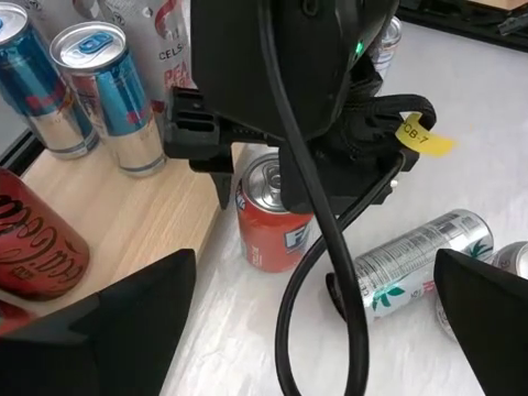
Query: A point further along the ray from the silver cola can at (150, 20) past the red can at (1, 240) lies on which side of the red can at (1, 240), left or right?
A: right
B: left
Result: B
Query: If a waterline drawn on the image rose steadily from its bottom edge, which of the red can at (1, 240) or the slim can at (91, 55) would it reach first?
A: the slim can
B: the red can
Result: B
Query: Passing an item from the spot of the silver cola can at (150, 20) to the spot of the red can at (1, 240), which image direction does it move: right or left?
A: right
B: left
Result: B
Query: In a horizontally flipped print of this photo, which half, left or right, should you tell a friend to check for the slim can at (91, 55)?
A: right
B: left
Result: A
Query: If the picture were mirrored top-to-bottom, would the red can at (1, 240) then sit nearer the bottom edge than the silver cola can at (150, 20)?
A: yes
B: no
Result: B
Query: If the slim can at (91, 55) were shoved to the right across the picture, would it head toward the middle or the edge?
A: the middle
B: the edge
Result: A
